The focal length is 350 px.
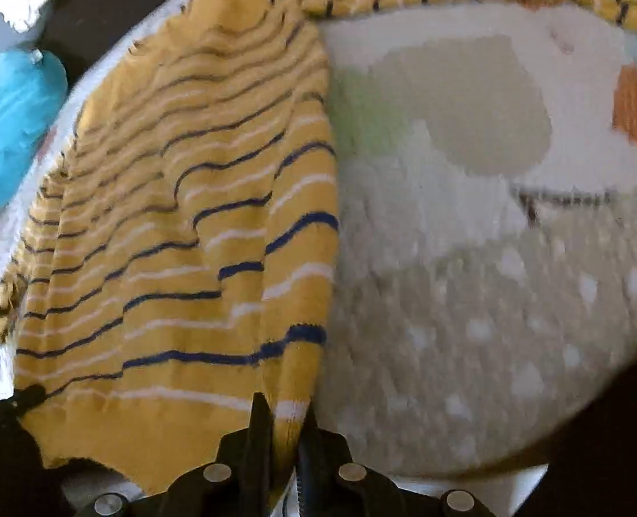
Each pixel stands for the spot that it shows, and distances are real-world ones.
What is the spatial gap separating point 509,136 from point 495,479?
0.17m

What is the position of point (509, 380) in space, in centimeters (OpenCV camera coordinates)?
(8.3, 4.8, 12.8)

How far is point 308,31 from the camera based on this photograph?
23.0 centimetres

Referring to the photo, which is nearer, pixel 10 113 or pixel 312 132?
pixel 312 132

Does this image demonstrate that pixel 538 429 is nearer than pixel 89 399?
Yes

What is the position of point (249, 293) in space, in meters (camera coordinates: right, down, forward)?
(-0.034, 0.017, 0.171)

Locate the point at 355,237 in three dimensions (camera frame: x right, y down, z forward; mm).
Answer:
(19, -11, 182)

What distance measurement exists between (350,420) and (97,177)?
340 mm

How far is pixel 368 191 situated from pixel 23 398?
0.32m

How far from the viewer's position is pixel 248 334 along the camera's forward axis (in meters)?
0.16

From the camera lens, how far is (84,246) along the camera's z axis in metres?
0.28

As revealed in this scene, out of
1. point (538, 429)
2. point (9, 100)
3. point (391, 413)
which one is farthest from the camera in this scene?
point (9, 100)

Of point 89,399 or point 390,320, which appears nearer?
point 390,320

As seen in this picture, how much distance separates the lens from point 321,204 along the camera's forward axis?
5.62 inches

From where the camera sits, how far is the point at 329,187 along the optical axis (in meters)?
0.15

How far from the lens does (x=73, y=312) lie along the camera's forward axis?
24.6cm

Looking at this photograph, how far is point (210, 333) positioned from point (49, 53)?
803 mm

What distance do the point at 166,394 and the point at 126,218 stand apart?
0.501 ft

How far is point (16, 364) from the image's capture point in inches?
9.21

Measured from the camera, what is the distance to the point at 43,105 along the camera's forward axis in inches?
19.84

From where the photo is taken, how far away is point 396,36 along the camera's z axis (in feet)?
0.72

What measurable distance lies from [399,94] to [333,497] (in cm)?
21.1

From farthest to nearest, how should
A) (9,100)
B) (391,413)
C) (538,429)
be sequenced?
(9,100) → (391,413) → (538,429)
